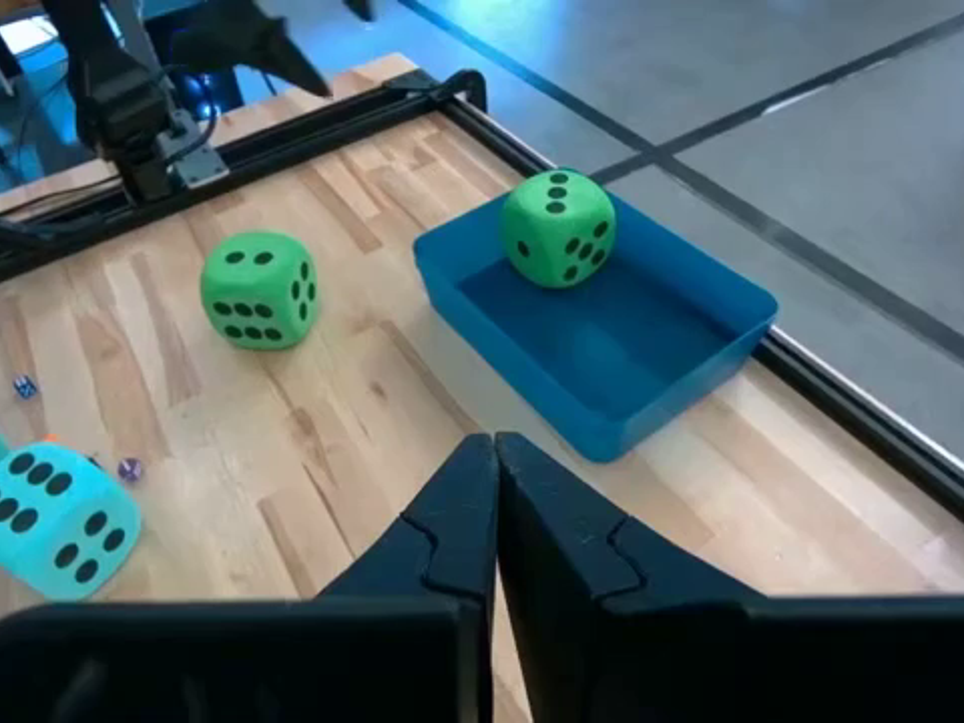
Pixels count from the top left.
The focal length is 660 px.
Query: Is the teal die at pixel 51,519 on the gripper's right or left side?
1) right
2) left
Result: 2) left
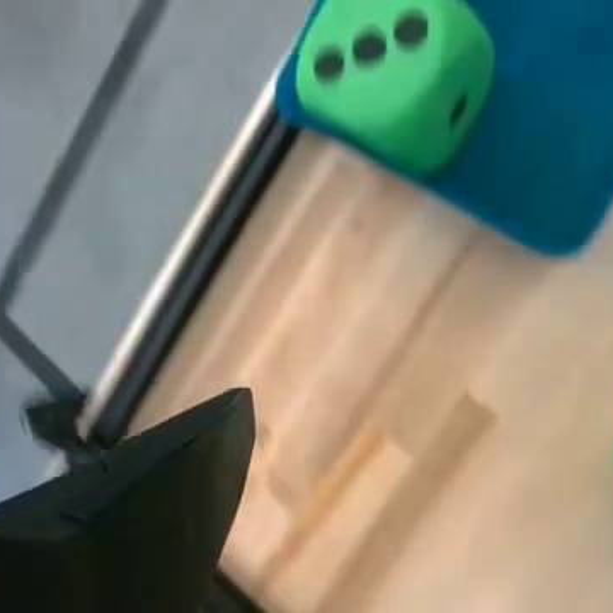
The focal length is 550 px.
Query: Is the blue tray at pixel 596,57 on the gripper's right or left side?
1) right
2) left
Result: 1) right
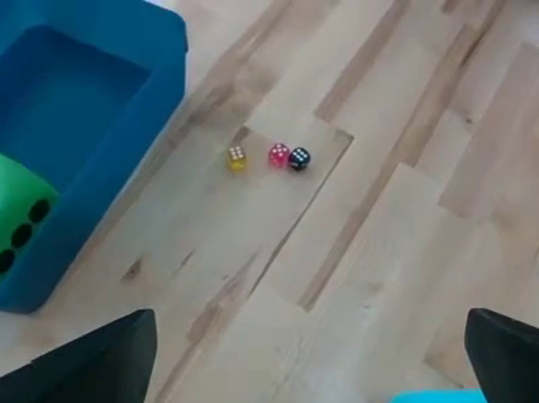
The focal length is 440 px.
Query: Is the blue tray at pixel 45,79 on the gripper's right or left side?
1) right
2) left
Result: 2) left
